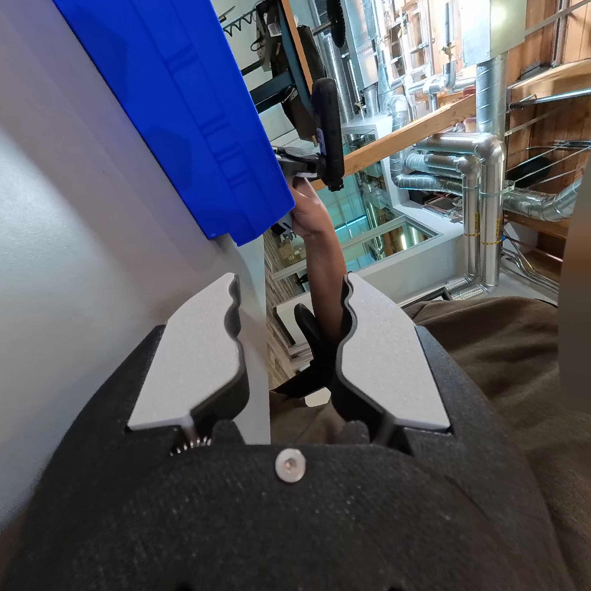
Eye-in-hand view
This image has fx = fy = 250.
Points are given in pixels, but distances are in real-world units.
The vector from pixel column 78, row 103 to pixel column 130, row 458 has a length of 8.5 inches.
Depth-wise, of the pale desk near column 59, row 253 and pixel column 130, row 458, the nearer is pixel column 130, row 458.
Between pixel column 465, row 222 and pixel column 396, row 290, the one closer to the camera is pixel column 465, row 222.
